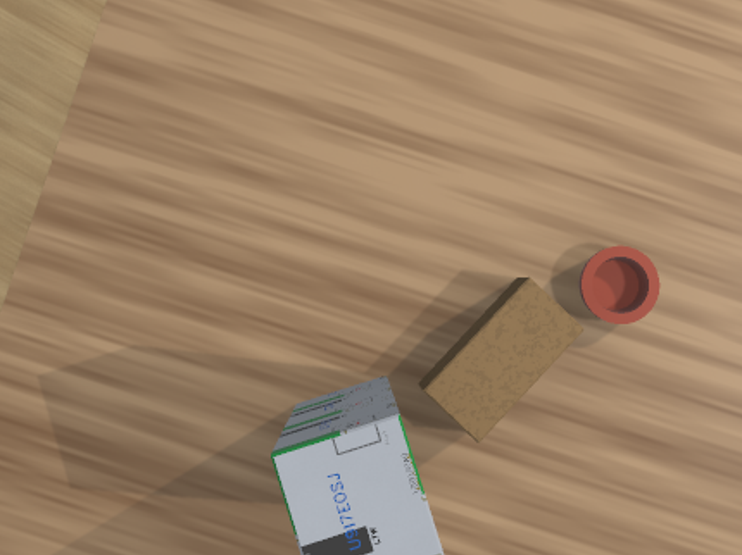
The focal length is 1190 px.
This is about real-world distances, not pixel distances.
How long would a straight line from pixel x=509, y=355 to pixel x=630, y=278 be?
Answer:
0.073 m.
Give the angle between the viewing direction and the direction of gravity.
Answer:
1°.
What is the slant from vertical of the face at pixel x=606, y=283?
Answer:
90°.
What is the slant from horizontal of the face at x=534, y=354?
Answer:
0°.
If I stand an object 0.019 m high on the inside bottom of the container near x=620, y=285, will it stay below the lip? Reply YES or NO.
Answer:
NO.
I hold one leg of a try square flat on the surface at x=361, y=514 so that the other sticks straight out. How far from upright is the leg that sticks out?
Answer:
0°.
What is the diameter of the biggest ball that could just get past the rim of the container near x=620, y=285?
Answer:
0.024 m.
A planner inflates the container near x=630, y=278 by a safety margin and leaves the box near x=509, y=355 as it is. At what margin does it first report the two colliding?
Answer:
0.010 m.
